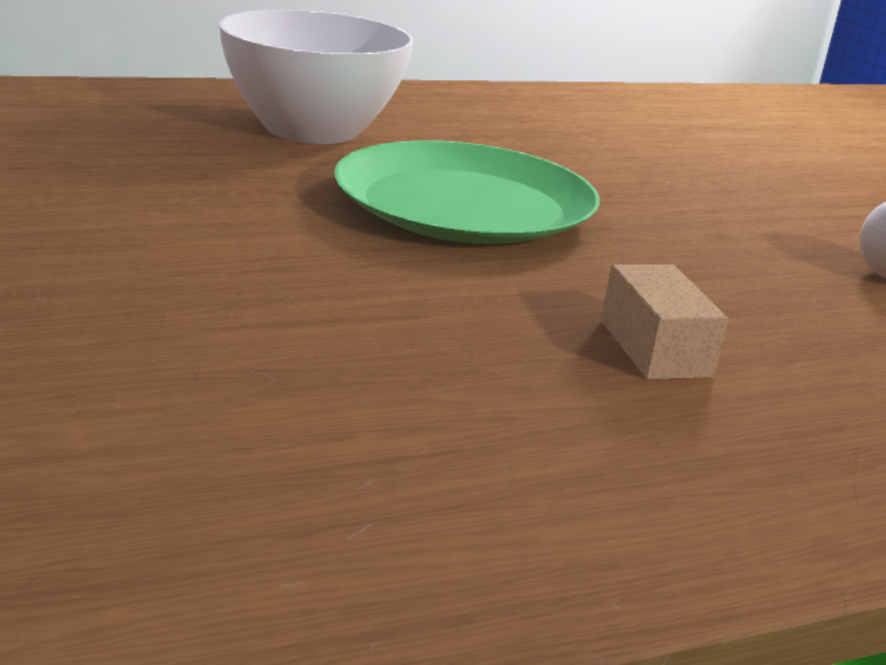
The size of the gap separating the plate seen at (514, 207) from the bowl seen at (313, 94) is 4 cm.
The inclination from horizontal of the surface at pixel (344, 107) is 62 degrees.
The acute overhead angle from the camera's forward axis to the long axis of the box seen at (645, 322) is 17 degrees.
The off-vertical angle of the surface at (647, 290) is 89 degrees.
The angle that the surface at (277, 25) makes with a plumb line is 10 degrees.
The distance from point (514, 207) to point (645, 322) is 23 cm.
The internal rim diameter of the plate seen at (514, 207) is 18 cm.
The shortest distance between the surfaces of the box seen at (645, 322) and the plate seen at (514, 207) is 9 cm.
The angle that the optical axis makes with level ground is 27 degrees.
